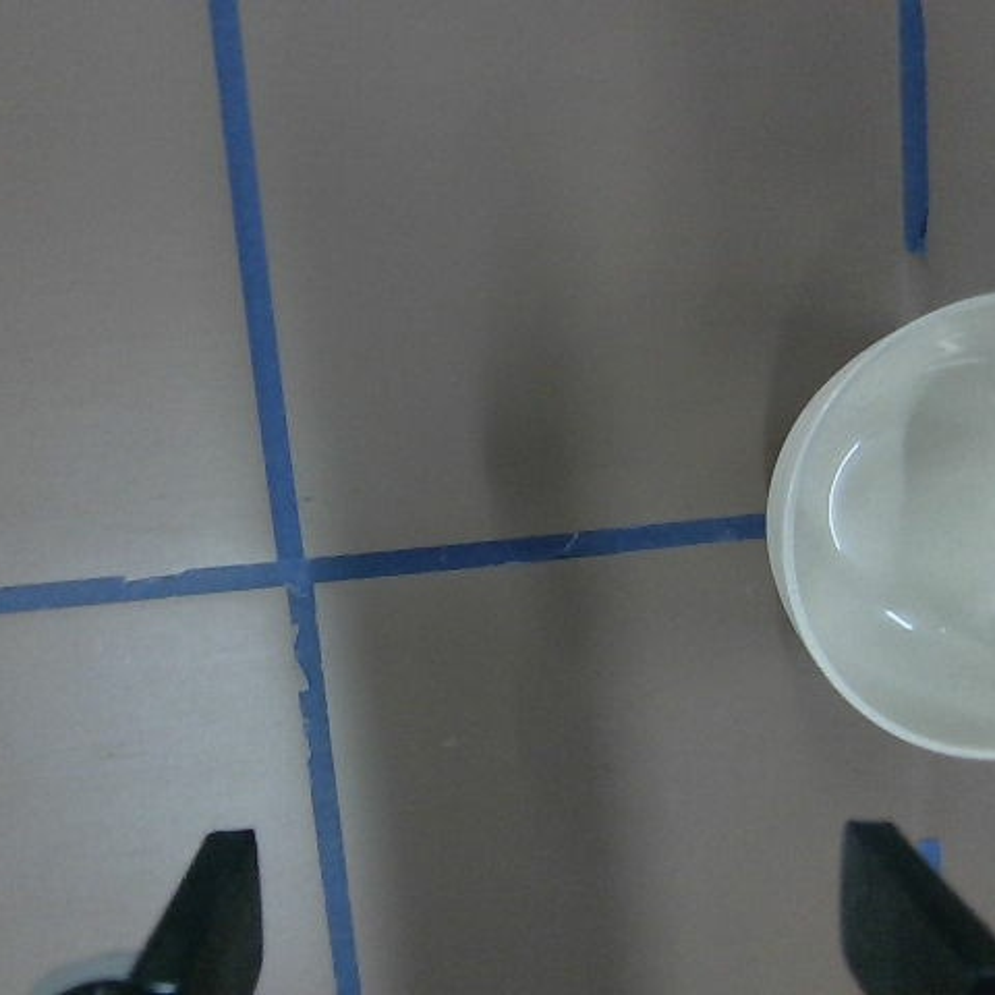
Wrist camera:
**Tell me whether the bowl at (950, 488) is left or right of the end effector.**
right

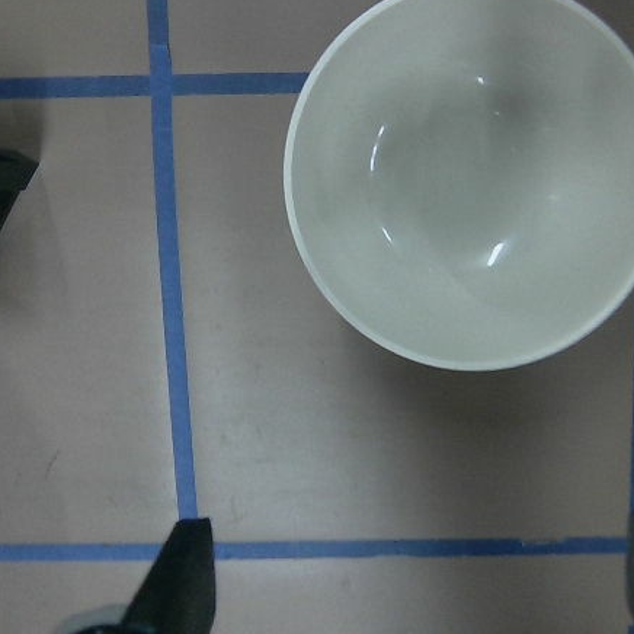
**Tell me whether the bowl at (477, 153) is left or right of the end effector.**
right

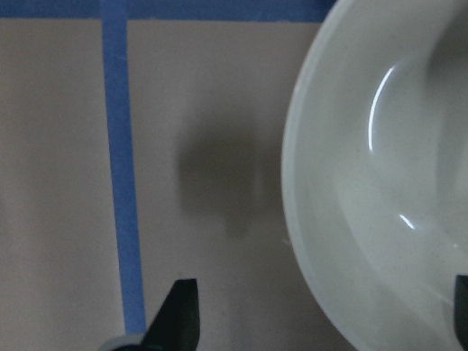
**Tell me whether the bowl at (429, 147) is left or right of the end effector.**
right

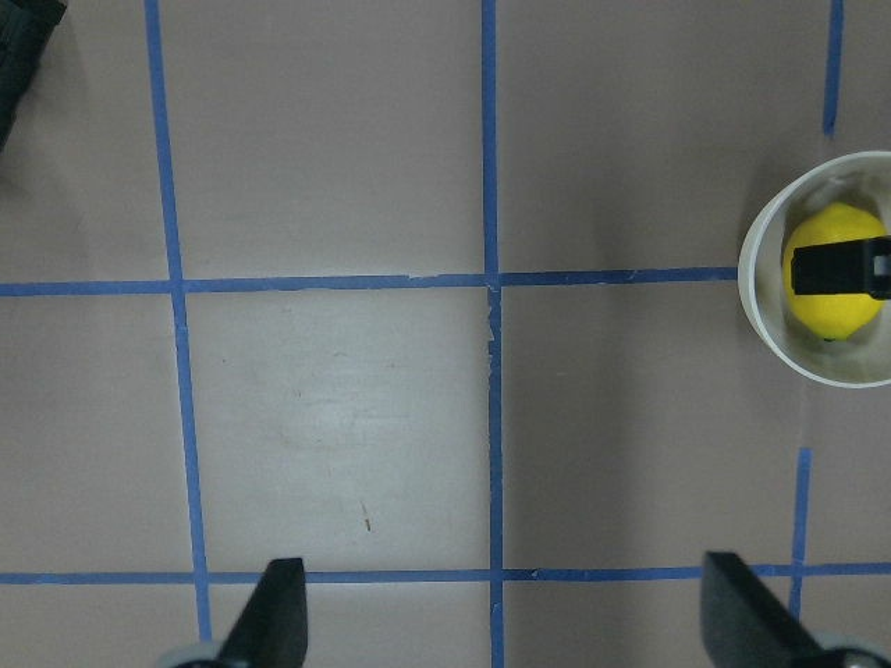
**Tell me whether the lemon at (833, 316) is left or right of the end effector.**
right

